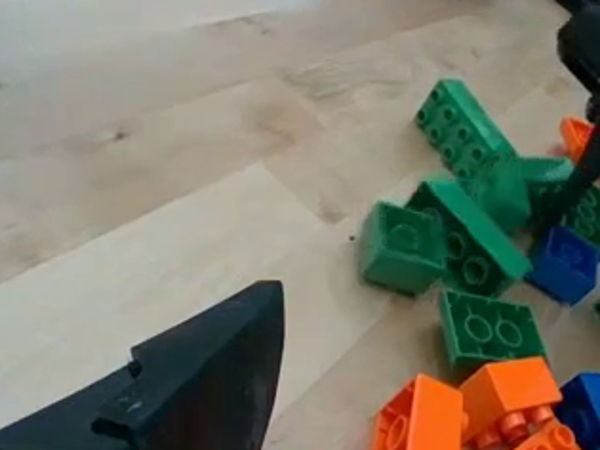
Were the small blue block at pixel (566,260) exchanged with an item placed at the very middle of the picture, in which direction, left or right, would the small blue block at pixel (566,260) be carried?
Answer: left
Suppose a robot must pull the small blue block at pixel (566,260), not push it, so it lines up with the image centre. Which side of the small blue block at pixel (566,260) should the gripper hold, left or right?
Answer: left
